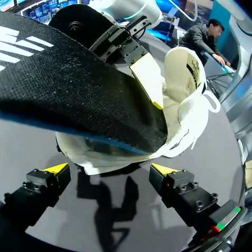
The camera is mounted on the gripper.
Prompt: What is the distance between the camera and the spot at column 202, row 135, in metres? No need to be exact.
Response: Roughly 0.23m.

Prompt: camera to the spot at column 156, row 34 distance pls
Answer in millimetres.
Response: It's 1658mm away.

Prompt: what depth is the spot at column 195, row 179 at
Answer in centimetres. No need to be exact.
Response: Around 18cm.

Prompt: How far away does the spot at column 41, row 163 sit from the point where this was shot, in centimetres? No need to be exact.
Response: The spot at column 41, row 163 sits about 16cm away.

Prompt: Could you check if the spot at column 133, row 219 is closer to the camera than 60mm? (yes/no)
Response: no

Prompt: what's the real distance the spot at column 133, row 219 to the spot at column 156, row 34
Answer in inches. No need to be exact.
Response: Close to 104in.

